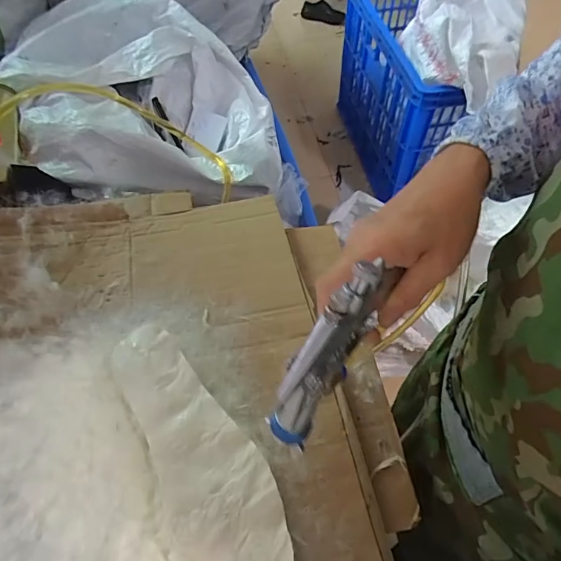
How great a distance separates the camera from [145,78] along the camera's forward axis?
0.699 metres

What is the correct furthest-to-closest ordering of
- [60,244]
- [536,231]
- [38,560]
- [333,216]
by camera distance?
[333,216]
[60,244]
[38,560]
[536,231]

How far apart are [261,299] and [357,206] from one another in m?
0.922

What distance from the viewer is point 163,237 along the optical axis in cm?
53.9

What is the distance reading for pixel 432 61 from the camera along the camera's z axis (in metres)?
1.088

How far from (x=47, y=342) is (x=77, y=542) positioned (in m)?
0.198

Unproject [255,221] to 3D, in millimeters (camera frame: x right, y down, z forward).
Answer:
(-33, -77, 555)

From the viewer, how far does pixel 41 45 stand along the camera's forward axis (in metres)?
0.711

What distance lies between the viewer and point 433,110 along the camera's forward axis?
3.791 ft

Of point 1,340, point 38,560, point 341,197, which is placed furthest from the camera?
point 341,197

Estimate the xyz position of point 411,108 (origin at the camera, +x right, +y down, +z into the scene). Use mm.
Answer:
(350, -460, 1149)

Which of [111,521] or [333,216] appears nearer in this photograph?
[111,521]

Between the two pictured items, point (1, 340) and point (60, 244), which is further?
point (60, 244)

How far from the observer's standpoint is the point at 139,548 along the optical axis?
348mm

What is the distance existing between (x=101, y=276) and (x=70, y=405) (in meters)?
0.154

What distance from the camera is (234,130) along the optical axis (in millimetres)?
739

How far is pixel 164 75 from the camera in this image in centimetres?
71.5

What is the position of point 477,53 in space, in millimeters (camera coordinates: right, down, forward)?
(478, -551, 1045)

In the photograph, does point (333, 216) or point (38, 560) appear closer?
point (38, 560)

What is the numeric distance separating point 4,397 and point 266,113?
0.598 metres

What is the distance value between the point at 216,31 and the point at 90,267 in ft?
2.767

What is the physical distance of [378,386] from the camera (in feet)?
1.468

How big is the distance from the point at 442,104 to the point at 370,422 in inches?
39.09
